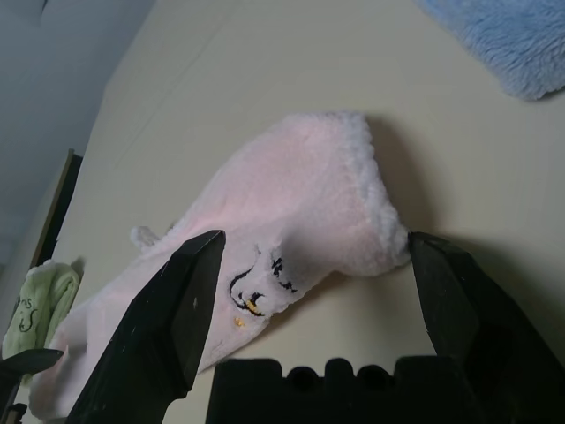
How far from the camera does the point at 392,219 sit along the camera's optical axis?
128 mm

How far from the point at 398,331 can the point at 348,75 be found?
14.5 cm

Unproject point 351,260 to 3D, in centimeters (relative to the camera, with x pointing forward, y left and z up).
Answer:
(13.9, -2.9, -1.9)

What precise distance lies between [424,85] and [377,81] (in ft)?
0.097

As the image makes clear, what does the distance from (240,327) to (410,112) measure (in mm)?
128

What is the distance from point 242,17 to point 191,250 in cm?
36.6

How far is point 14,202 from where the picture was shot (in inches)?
60.83

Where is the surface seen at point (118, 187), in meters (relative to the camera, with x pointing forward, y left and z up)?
(0.549, 0.251, 0.040)

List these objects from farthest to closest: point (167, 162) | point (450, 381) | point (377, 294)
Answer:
point (167, 162)
point (377, 294)
point (450, 381)

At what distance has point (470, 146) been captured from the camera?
5.12 inches

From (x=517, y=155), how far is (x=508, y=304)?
0.060 metres

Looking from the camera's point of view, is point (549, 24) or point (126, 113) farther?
point (126, 113)

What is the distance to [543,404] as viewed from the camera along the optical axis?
2.55 inches

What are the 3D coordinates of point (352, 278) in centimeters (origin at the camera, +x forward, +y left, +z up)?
(15.0, -3.2, -2.8)

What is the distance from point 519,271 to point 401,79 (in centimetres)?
10.8

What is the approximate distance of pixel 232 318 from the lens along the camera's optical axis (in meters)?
0.169

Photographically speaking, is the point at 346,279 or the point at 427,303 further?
the point at 346,279

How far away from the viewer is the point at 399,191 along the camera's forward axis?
147 millimetres

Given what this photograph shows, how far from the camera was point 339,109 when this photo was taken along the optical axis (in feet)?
0.647

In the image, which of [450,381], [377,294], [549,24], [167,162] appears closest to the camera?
[450,381]

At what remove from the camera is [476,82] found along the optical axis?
0.461 feet

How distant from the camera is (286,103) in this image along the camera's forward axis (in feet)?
0.797
